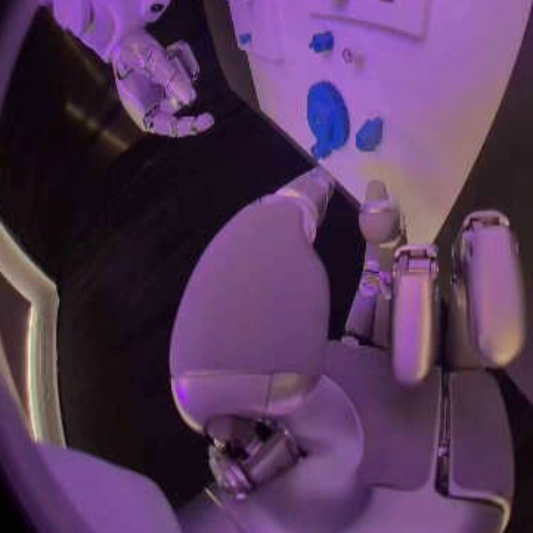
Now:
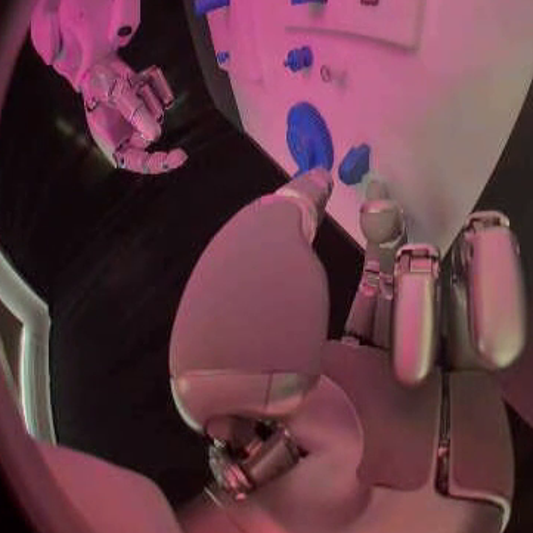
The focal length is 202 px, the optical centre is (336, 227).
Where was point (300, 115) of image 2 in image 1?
[320, 92]
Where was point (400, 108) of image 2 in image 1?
[410, 87]
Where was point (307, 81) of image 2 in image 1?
[329, 62]
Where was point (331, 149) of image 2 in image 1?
[348, 123]
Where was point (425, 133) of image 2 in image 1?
[430, 109]
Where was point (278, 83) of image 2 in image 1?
[300, 63]
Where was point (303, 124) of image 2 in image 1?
[323, 100]
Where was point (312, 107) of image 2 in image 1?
[332, 84]
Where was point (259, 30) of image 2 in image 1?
[283, 14]
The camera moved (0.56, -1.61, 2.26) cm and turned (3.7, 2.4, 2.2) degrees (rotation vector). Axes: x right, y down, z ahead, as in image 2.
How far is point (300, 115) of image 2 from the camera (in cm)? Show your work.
In image 1: (320, 92)
Lens distortion: too large to triangulate
Depth ≈ 17.7 cm
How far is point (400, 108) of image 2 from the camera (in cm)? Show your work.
In image 1: (410, 87)
Lens distortion: too large to triangulate
Depth ≈ 10.8 cm
